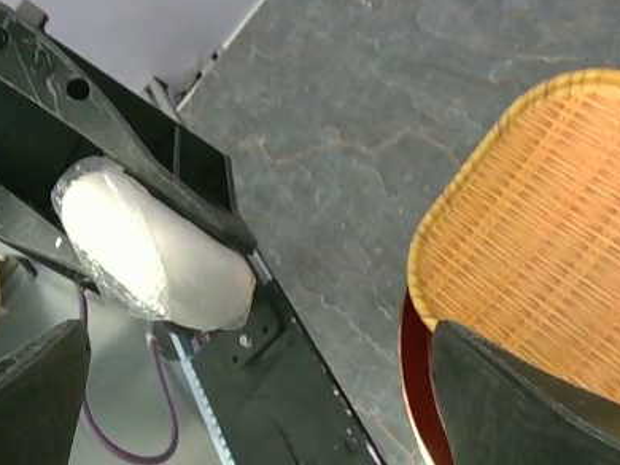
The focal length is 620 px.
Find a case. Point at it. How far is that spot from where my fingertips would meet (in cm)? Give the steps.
Where the fingertips would meet: pixel (259, 336), depth ~ 14.9 cm
Case: pixel (159, 257), depth ~ 16.5 cm
Forward = object depth - fingertip depth = 16.5 - 14.9 = 1.6 cm
Right of the fingertips ~ -2.7 cm
Down from the fingertips ~ -1.9 cm
Straight-line distance = sqrt(forward**2 + right**2 + down**2) = sqrt(1.6**2 + (-2.7)**2 + (-1.9)**2) = 3.7 cm
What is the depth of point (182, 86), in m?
0.776
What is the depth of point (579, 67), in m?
0.431
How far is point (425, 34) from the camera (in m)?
0.527
